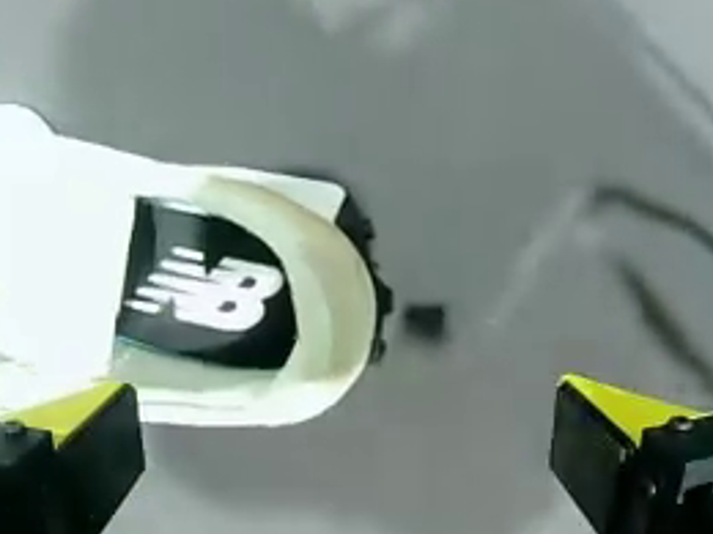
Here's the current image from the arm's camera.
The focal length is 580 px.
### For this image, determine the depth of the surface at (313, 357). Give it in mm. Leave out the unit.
157

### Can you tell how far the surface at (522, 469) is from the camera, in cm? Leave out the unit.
29.9

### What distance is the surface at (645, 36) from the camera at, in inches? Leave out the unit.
10.7

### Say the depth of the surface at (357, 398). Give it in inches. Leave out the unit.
11.0

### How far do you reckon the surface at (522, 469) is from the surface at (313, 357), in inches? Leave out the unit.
7.7

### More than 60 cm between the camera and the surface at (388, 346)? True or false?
false

